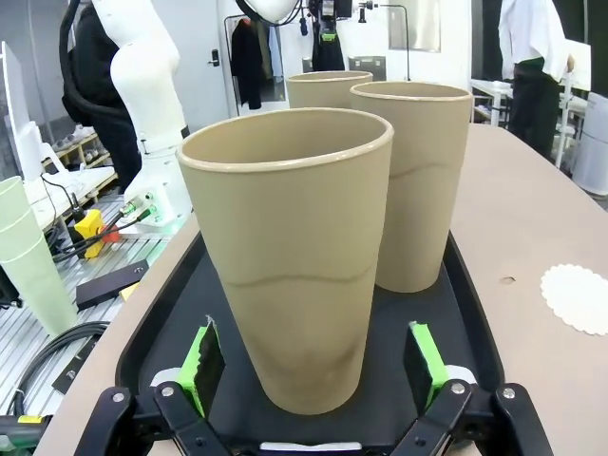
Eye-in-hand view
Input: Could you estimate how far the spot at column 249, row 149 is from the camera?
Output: 16.8 centimetres
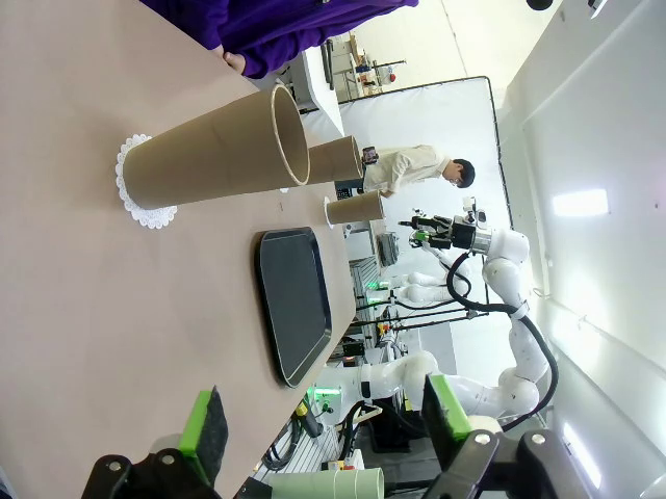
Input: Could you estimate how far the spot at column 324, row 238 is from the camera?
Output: 101.4 centimetres
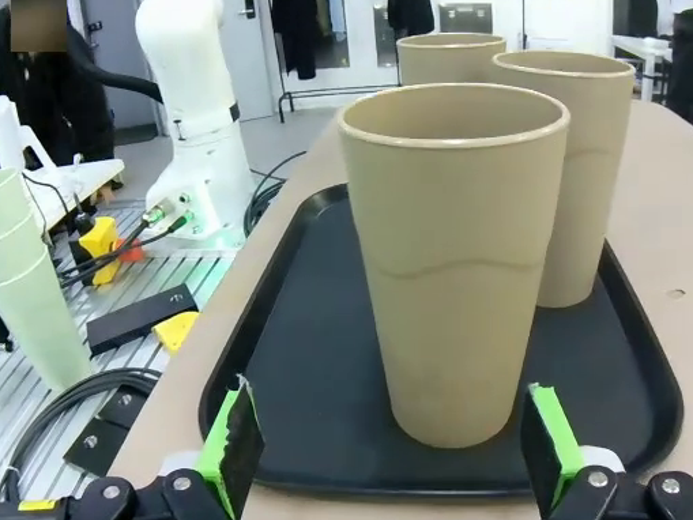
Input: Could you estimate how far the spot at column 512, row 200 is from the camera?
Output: 14.9 centimetres
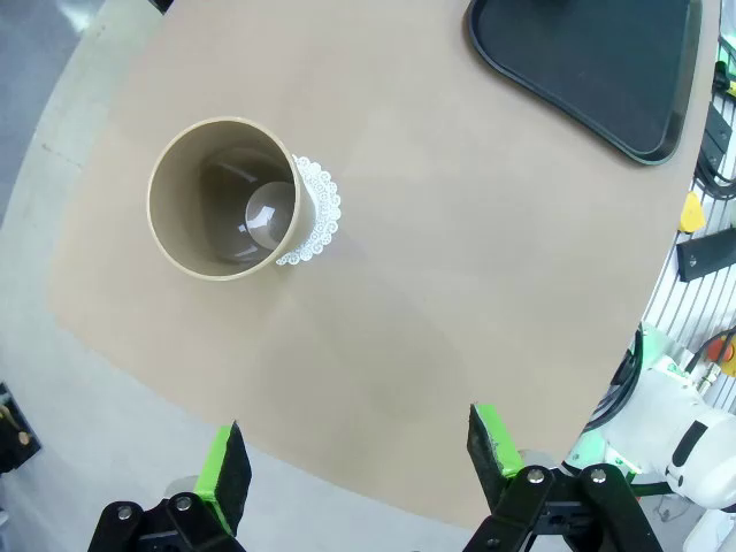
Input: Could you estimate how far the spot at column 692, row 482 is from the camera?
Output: 31.4 centimetres
